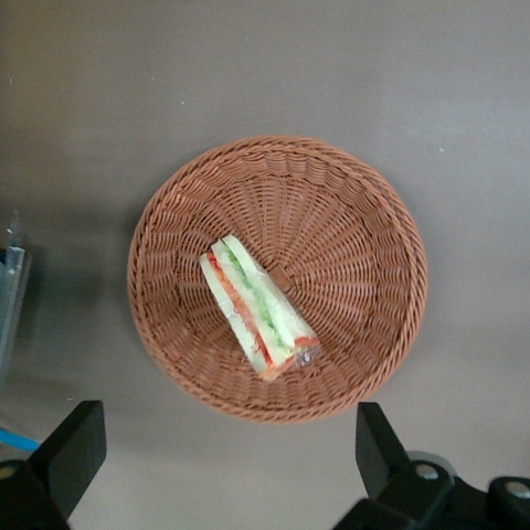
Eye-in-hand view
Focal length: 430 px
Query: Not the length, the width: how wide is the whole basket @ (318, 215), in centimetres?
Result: Around 28.9 centimetres.
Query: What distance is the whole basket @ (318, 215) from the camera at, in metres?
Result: Around 0.438 metres.
